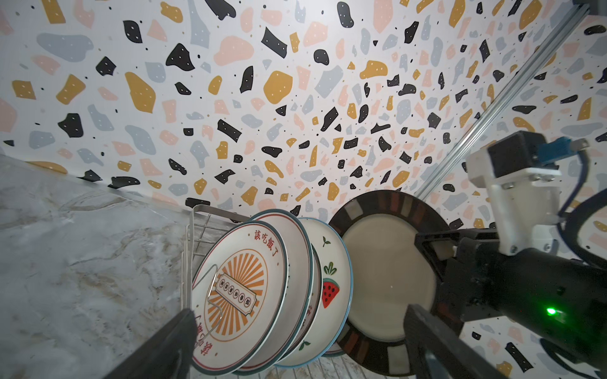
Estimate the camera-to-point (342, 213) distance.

Estimated at 36.3 cm.

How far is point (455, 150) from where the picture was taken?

73.0 cm from the camera.

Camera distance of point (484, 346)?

Approximately 56.4 cm.

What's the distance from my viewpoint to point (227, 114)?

It's roughly 45.3 cm from the lens.

